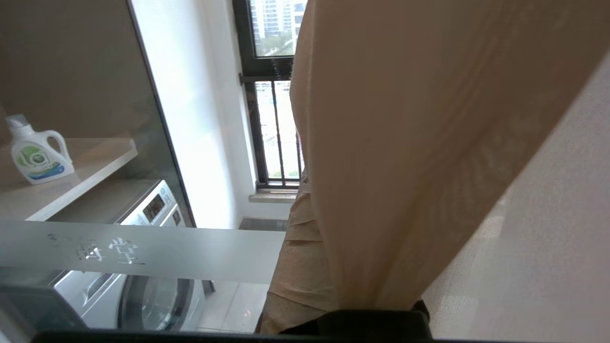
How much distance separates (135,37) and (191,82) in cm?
35.2

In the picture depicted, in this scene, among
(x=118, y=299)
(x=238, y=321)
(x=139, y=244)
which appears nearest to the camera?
(x=139, y=244)

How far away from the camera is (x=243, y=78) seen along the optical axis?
1.676m

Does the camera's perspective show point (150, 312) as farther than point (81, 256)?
Yes

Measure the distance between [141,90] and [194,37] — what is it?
416 mm

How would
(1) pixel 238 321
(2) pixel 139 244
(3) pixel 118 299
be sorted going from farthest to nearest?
1. (1) pixel 238 321
2. (3) pixel 118 299
3. (2) pixel 139 244

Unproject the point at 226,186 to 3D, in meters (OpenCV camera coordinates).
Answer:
(-0.480, 0.044, 1.764)

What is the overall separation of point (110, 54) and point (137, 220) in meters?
0.598

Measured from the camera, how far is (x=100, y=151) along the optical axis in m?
1.224

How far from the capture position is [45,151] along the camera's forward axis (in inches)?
40.57

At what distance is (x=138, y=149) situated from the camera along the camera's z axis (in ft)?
4.089

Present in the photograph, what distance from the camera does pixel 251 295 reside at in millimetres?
1658

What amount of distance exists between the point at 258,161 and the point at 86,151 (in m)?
0.904

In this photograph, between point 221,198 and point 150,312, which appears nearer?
point 150,312

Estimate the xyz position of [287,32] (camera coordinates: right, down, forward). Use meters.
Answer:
(-0.121, -0.747, 1.579)

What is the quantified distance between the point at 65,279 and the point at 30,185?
0.449 meters

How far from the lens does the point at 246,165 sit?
1.822 metres

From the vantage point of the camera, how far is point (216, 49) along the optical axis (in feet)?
5.076

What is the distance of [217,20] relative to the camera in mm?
1496

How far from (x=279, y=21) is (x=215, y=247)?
1.499 m

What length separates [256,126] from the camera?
1819mm

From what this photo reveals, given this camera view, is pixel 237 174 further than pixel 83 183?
Yes

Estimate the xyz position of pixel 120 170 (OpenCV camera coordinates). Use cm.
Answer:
(-76.4, -3.2, 123.4)
